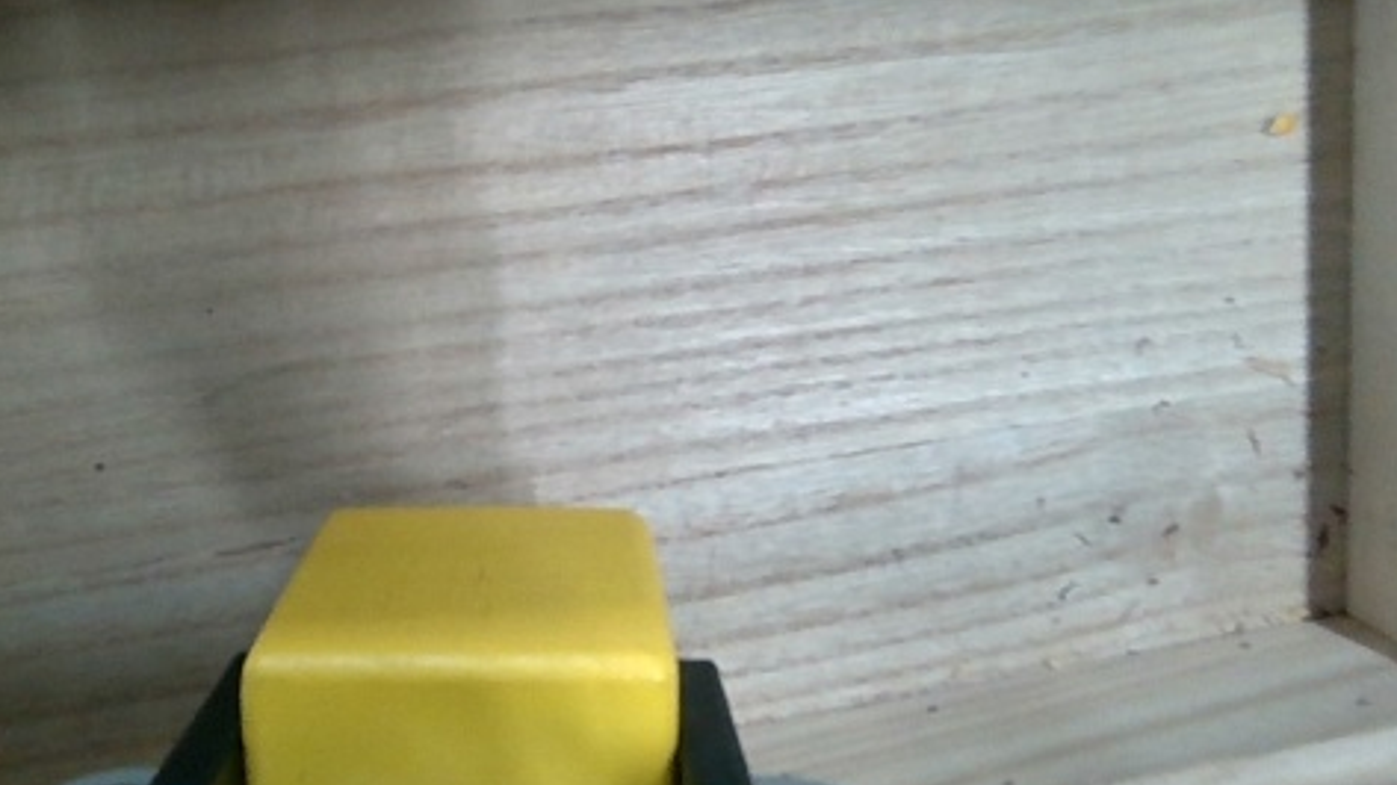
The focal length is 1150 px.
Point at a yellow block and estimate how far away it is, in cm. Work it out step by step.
Position in the image: (462, 686)
Edges: (249, 759), (671, 759)
Size in the image = 671 - 249 = 422 px
True size: about 4.8 cm
Depth = focal length * true size / size in the image = 1150 * 4.8 / 422 = 13.1 cm
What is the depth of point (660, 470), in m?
0.23
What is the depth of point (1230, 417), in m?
0.24
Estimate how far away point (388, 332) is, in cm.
21.5
